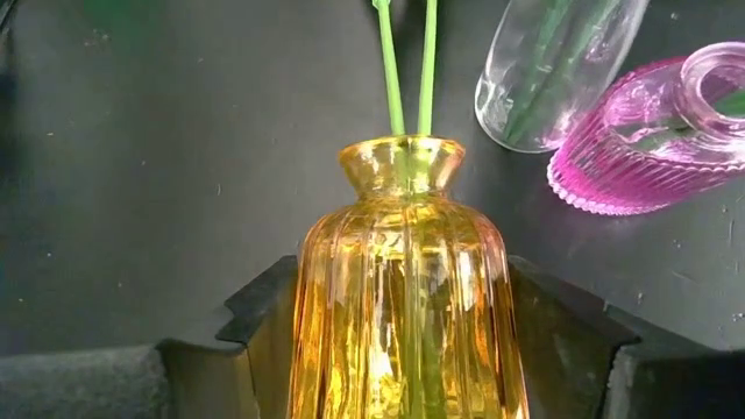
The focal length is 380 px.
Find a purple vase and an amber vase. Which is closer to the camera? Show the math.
Purple vase: at (653, 149), depth ≈ 12.7 cm
Amber vase: at (404, 354), depth ≈ 7.2 cm
Compare the depths: 7.2 < 12.7
Closer to the camera: amber vase
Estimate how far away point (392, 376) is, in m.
0.072
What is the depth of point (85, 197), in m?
0.227
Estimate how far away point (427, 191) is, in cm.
9.4
